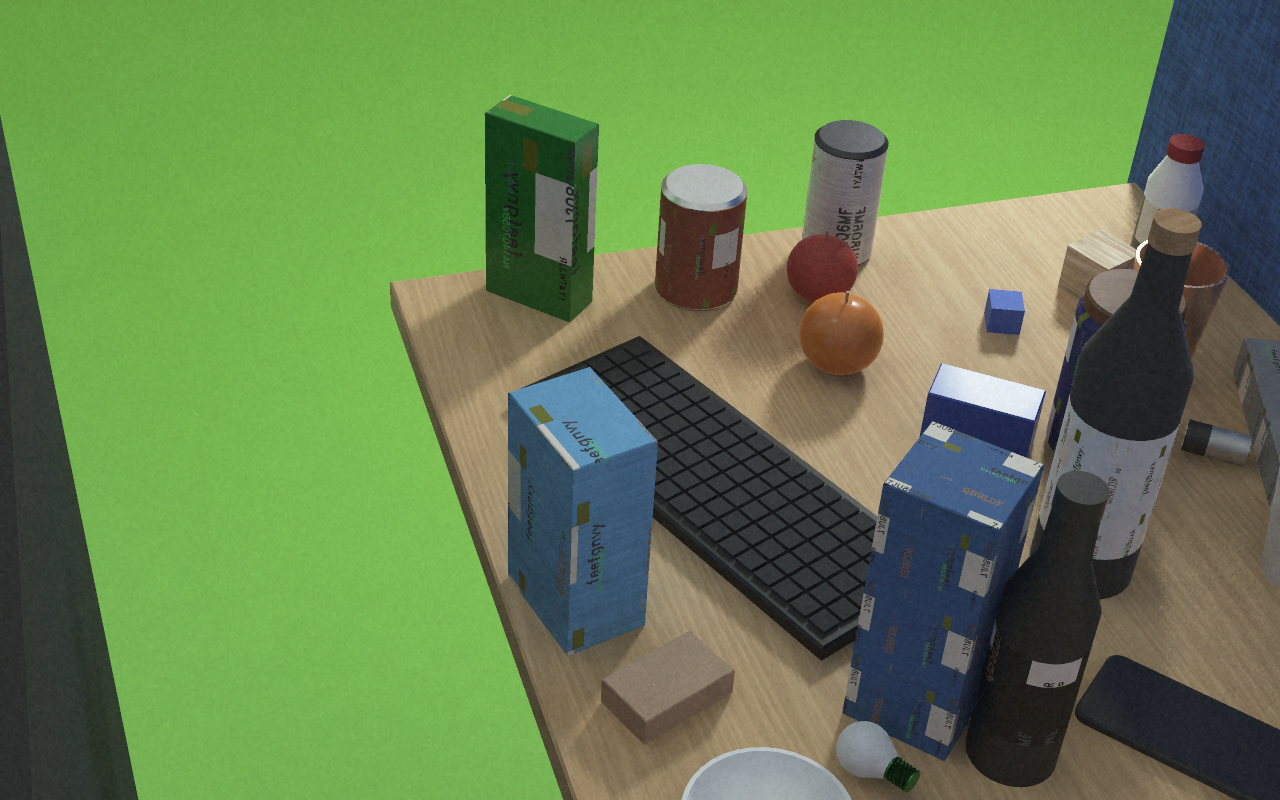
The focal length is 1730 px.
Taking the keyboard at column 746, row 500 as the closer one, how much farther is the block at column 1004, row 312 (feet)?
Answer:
approximately 0.7 feet
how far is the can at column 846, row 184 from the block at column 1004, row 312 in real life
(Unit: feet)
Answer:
approximately 0.6 feet
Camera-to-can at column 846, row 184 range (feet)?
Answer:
approximately 5.0 feet
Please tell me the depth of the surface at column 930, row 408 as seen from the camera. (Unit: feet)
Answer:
approximately 4.5 feet
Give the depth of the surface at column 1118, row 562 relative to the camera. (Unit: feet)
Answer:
approximately 4.1 feet
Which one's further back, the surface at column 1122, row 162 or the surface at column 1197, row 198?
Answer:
the surface at column 1122, row 162
